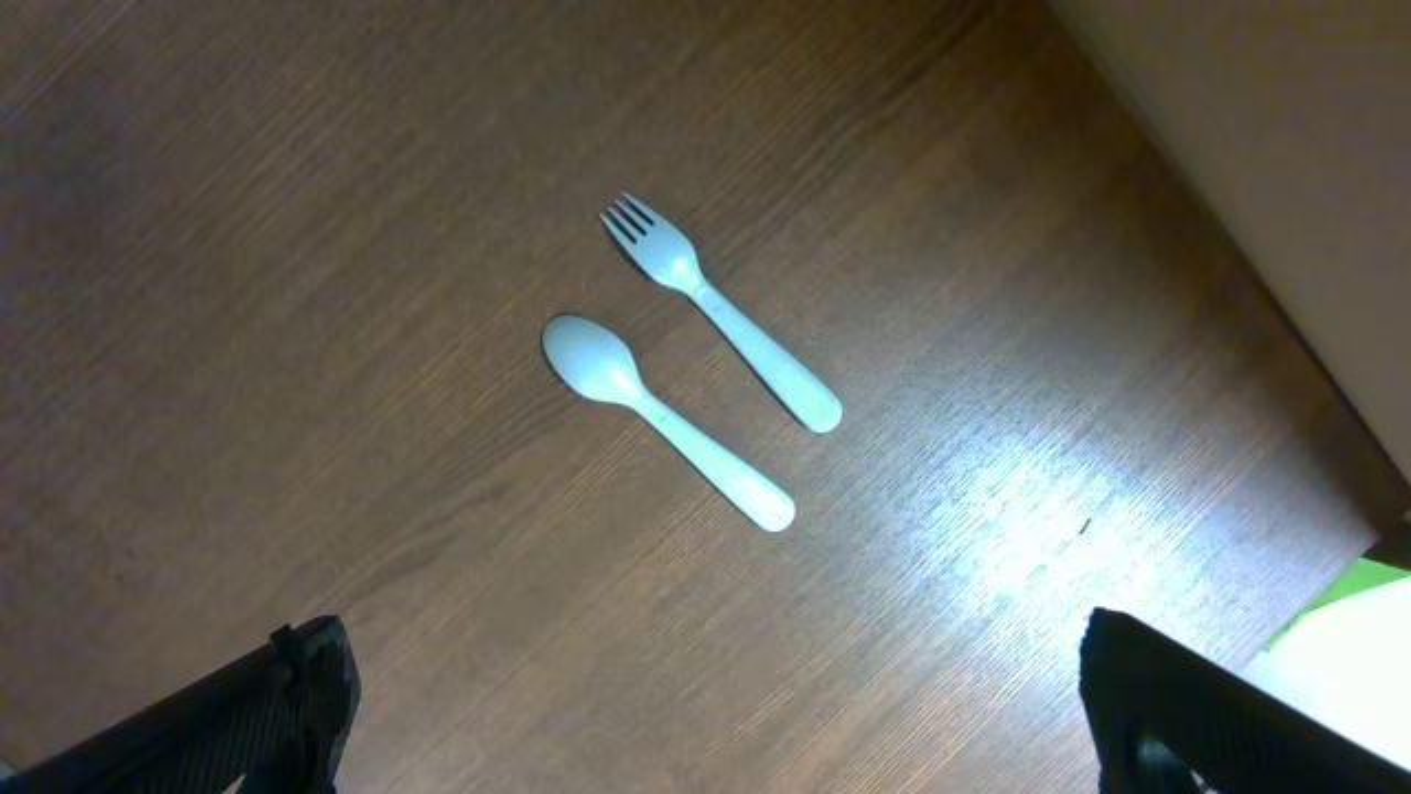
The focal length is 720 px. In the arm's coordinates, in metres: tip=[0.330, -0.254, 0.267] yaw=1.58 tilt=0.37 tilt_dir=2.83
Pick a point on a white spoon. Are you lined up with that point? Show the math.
White spoon: at (589, 356)
Where the gripper would land: (635, 422)
Error right in the image ~ -0.023 m
Error up in the image ~ 0.034 m
Image right, in the arm's axes = (cos(yaw), sin(yaw)) = (cos(1.58), sin(1.58)) = (-0.009, 1.000)
Image up, in the arm's axes = (-sin(yaw), cos(yaw)) = (-1.000, -0.009)
Move = error right * image right + error up * image up = -0.023 * (-0.009, 1.000) + 0.034 * (-1.000, -0.009) = (-0.034, -0.023) m
New position = tip + move = (0.330, -0.254) + (-0.034, -0.023) = (0.296, -0.277) m
Length of the move = sqrt((-0.034)**2 + (-0.023)**2) = 0.041 m
Lined up (within 0.02 m)? 0.041 >= 0.02, so no
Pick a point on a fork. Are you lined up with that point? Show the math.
Fork: at (649, 239)
Where the gripper would land: (635, 422)
Error right in the image ~ 0.006 m
Error up in the image ~ 0.091 m
Image right, in the arm's axes = (cos(yaw), sin(yaw)) = (cos(1.58), sin(1.58)) = (-0.009, 1.000)
Image up, in the arm's axes = (-sin(yaw), cos(yaw)) = (-1.000, -0.009)
Move = error right * image right + error up * image up = 0.006 * (-0.009, 1.000) + 0.091 * (-1.000, -0.009) = (-0.091, 0.005) m
New position = tip + move = (0.330, -0.254) + (-0.091, 0.005) = (0.239, -0.249) m
Length of the move = sqrt((-0.091)**2 + 0.005**2) = 0.091 m
Lined up (within 0.02 m)? 0.091 >= 0.02, so no
